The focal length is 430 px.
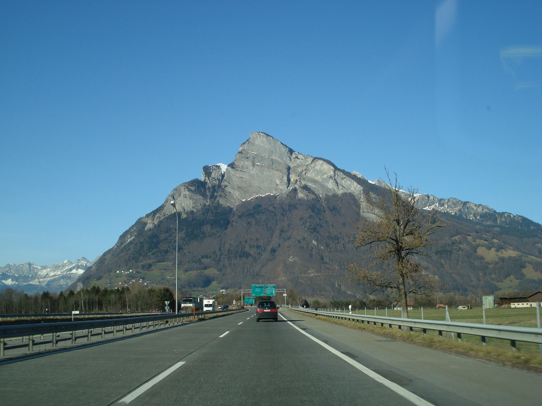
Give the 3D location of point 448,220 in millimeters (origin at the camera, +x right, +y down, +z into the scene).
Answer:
(11433, 1121, 27844)

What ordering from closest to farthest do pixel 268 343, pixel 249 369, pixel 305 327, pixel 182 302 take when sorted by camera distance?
pixel 249 369 < pixel 268 343 < pixel 305 327 < pixel 182 302

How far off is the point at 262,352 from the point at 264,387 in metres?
5.17

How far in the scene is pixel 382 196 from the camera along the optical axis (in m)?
29.3

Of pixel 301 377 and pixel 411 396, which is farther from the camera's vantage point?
pixel 301 377

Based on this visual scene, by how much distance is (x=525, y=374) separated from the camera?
26.8 feet

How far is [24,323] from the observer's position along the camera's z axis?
3512 cm

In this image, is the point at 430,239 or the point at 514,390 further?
the point at 430,239

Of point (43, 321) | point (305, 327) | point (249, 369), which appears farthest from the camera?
point (43, 321)

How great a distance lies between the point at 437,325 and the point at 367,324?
11.3 m

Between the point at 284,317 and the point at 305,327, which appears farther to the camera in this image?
the point at 284,317

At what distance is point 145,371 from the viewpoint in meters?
8.92

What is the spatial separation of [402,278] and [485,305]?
9433 millimetres

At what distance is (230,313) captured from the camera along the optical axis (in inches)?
2457

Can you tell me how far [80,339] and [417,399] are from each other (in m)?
16.0

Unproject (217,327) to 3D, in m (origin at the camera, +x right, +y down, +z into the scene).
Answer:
(-3.21, 7.42, 25.64)

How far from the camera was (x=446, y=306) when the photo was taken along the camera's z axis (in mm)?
16688

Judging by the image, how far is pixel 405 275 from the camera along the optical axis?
26.3 metres

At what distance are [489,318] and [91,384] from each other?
147 feet

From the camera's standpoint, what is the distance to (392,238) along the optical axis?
88.5 feet

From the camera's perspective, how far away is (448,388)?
7062 mm

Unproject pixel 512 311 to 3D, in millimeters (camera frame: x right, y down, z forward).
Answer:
(38865, 17455, 69375)

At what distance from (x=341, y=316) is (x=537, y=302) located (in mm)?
24094
